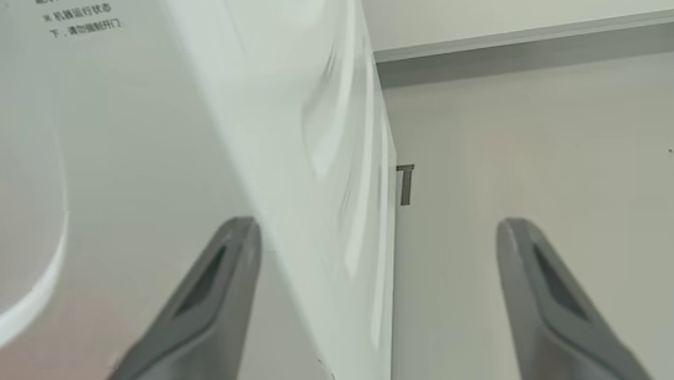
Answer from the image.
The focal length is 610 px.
Input: Measure the straight-line distance from the surface at (191, 109) to the surface at (339, 37). I need it in centimetres.
Output: Just about 27.0 cm.
Input: Using depth, how far is the surface at (62, 326) from the surface at (483, 318) (centimetres)?
Output: approx 36.5 cm
Input: Is it more than 20 cm from the camera to the surface at (339, 37)?
Output: yes
Input: Not the pixel distance, the real one: how far is the surface at (389, 204) from the surface at (470, 316) (centimetres)?
Output: Looks like 15.7 cm.
